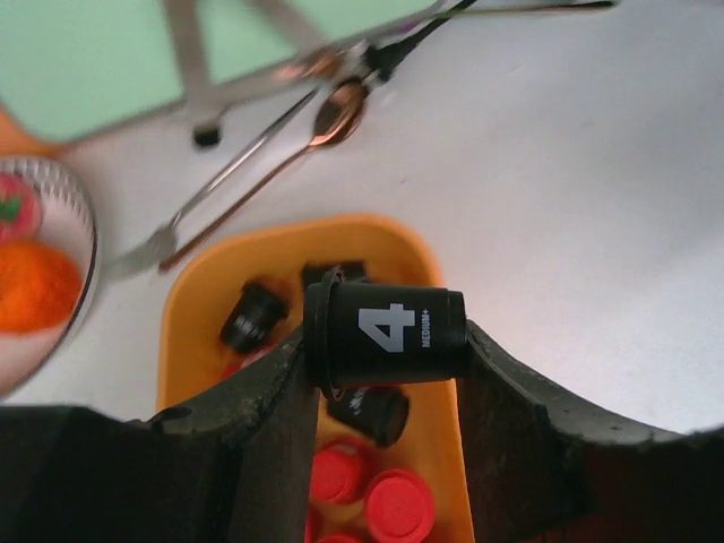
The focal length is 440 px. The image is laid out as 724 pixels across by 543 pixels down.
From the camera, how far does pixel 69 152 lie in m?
0.401

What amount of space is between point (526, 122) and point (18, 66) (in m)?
0.361

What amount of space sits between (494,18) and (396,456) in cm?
34.3

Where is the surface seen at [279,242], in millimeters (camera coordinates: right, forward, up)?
(-50, 269, 19)

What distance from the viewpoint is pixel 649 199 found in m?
0.287

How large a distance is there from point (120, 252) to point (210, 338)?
0.133m

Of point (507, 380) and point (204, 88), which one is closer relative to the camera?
point (507, 380)

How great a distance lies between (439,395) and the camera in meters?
0.268

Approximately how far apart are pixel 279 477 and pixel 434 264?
16.5 centimetres

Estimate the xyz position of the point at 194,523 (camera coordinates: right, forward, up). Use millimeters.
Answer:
(-19, 50, -29)

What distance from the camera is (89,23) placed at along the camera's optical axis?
0.293 m

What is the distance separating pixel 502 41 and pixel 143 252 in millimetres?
333

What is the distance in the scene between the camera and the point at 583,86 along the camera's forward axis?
323 mm

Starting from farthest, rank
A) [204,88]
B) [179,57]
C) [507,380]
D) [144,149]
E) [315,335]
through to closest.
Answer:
1. [144,149]
2. [204,88]
3. [179,57]
4. [315,335]
5. [507,380]

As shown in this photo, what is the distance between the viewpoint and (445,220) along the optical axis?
0.312 m

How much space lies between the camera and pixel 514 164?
0.314 meters

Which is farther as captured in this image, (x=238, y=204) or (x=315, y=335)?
(x=238, y=204)

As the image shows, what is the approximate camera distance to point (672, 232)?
27.8cm

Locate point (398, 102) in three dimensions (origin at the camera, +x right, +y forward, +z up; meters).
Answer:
(0.029, 0.352, 0.136)

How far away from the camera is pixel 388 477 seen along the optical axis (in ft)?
0.737

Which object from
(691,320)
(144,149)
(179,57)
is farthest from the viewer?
(144,149)

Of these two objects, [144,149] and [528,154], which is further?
[144,149]
